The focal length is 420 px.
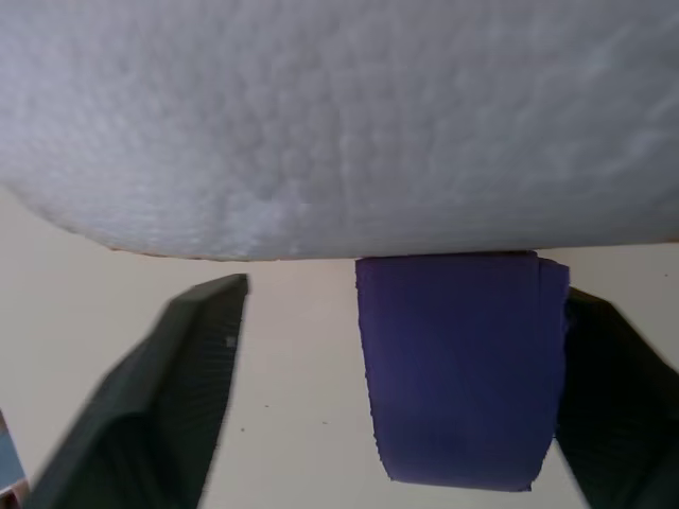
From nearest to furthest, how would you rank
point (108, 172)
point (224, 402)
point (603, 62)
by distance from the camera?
point (603, 62) < point (108, 172) < point (224, 402)

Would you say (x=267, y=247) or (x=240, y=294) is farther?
(x=240, y=294)

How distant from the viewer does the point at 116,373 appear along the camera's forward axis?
6.5 cm

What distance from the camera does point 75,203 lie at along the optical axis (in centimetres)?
6.5

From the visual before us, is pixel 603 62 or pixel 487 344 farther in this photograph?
pixel 487 344

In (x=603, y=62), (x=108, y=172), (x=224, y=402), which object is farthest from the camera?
(x=224, y=402)

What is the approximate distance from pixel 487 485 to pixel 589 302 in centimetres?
3.8

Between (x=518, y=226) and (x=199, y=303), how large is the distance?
5.5 cm

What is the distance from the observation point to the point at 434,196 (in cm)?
5.1

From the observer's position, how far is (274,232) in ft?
0.198

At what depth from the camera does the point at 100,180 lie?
0.061 m

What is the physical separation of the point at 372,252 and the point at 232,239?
0.84 inches

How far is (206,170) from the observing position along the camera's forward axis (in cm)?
5.5

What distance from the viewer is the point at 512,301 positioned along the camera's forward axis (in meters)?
0.067

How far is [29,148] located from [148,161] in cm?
2.1

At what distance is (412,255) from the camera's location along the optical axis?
0.235 ft

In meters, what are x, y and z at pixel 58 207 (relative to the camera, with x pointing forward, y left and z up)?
(0.067, 0.046, 0.008)

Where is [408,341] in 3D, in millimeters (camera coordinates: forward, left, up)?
(74, -12, -15)

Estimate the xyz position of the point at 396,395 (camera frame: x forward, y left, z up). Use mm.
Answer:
(76, -10, -25)

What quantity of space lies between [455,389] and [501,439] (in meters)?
0.011

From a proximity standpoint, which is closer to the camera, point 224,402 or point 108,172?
point 108,172

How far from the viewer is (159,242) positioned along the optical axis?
0.066m

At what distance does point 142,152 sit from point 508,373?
0.218ft
